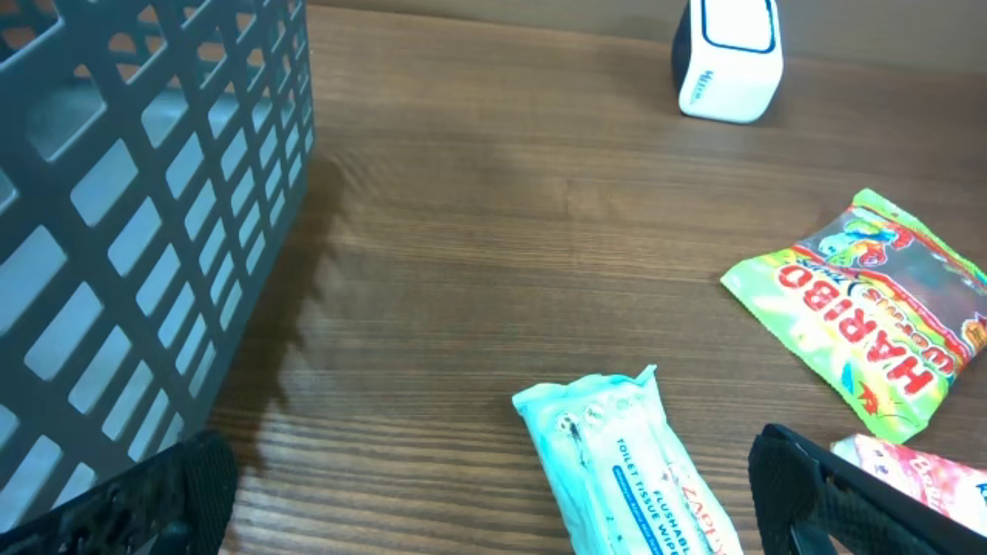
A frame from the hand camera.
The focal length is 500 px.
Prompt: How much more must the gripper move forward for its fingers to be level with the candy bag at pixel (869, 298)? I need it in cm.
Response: 22.6 cm

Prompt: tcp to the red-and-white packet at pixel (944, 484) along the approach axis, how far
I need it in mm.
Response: 110 mm

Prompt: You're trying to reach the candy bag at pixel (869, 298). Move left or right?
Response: right

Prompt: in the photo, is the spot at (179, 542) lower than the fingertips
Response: yes

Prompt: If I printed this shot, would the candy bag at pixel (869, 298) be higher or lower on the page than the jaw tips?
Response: higher

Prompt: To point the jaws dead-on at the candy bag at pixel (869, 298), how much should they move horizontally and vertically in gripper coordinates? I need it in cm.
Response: 25.3 cm to the right, 8.8 cm down

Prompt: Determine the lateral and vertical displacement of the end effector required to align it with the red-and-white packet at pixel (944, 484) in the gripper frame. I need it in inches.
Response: 9.0 in to the right, 5.3 in down

